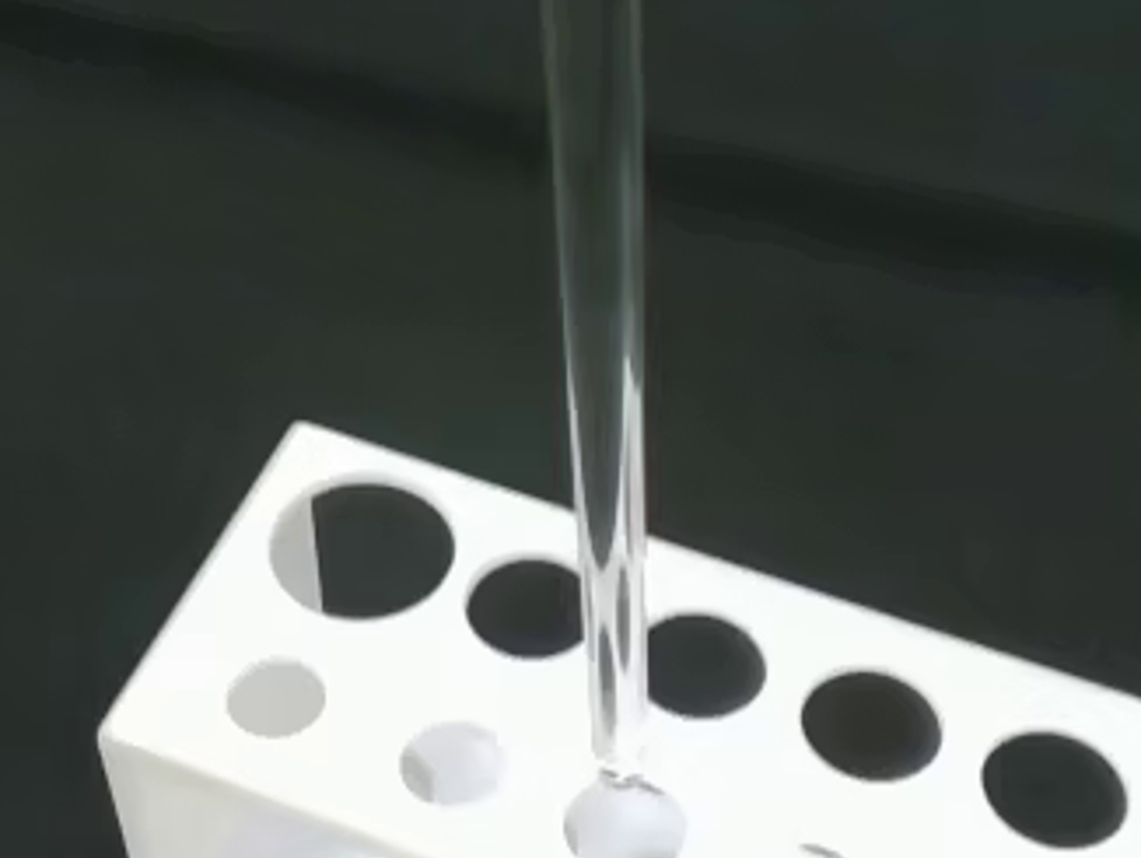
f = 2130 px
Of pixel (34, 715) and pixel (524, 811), pixel (524, 811) is higher.
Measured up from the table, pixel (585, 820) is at 82 mm.
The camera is 378 mm above the table.
